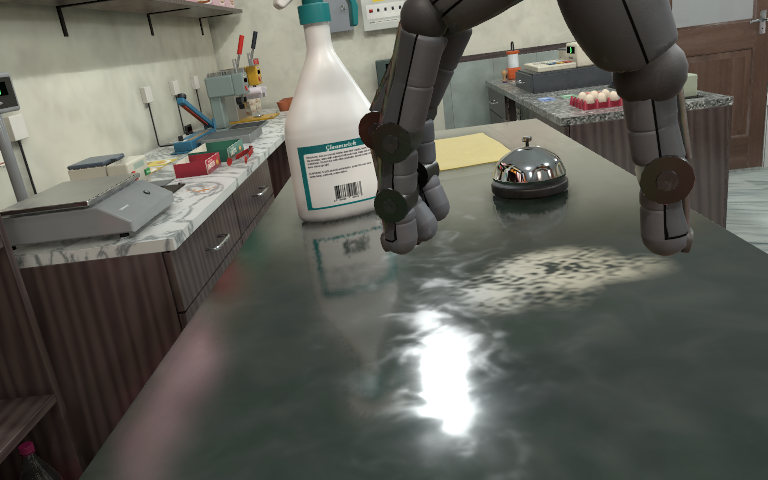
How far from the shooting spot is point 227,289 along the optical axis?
52.3 centimetres

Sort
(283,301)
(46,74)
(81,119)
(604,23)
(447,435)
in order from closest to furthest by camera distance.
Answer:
1. (604,23)
2. (447,435)
3. (283,301)
4. (46,74)
5. (81,119)

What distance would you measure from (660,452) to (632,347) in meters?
0.09

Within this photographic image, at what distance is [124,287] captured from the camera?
4.860 feet

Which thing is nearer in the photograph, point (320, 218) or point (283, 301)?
point (283, 301)

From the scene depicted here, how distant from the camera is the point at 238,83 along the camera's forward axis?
324.4cm

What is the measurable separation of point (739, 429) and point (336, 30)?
4.09 meters

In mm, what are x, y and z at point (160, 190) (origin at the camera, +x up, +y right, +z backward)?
(140, -630, -1730)

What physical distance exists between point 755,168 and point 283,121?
3.39 m

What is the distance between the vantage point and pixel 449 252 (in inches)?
21.26

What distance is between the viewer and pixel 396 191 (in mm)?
199

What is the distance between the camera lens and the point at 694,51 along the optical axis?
4.18m

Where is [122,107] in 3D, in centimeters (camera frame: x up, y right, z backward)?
(58.5, -115.5, -271.1)

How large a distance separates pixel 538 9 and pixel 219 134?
2402 mm

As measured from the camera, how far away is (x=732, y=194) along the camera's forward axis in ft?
12.90

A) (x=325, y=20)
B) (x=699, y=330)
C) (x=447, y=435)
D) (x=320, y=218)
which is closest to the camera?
(x=447, y=435)

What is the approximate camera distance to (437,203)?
22.9 centimetres

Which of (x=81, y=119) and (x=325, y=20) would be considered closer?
(x=325, y=20)

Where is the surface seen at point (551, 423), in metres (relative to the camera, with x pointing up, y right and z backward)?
(-0.089, 0.081, -0.298)

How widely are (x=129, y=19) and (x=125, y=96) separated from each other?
16.55 inches

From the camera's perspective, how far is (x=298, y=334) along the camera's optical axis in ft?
1.39

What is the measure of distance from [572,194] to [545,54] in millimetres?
3830
